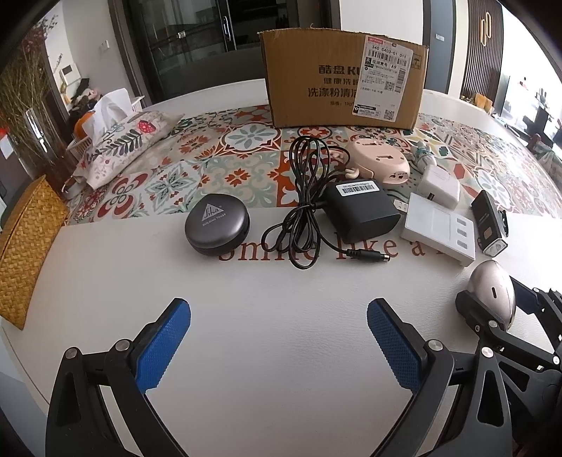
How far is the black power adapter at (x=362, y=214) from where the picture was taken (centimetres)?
14.6 centimetres
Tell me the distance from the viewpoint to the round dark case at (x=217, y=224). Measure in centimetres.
15.9 centimetres
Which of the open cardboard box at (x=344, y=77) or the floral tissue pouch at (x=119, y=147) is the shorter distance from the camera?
The open cardboard box
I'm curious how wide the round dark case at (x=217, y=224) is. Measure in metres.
0.054 metres
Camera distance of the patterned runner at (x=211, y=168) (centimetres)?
25.1 centimetres
